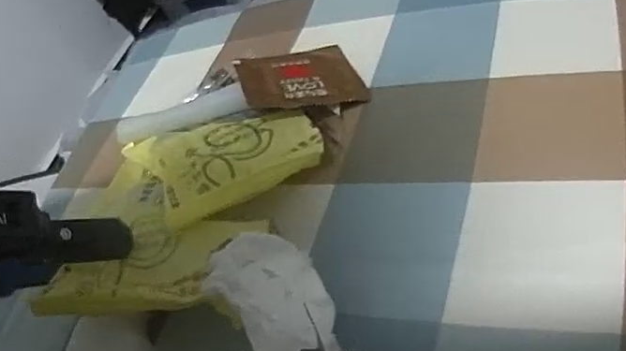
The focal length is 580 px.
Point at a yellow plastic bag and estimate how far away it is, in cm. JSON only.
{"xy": [214, 166], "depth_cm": 25.9}
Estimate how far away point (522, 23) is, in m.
0.268
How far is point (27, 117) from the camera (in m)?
1.084
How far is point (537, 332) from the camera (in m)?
0.178
